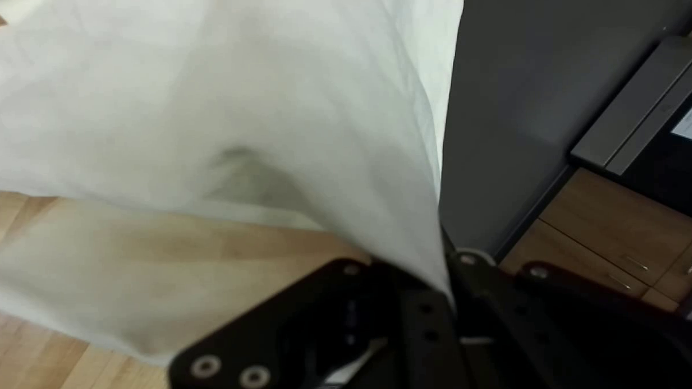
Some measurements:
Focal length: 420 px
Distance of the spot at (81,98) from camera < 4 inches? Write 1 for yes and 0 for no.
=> 0
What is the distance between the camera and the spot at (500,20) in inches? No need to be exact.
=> 59 inches or so.
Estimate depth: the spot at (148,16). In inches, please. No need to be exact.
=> It's about 8 inches away.
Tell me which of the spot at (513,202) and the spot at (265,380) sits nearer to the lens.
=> I'd say the spot at (265,380).
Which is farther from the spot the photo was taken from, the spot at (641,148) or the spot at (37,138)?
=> The spot at (641,148) is the farther one.
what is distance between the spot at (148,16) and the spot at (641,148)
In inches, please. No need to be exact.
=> Approximately 88 inches.
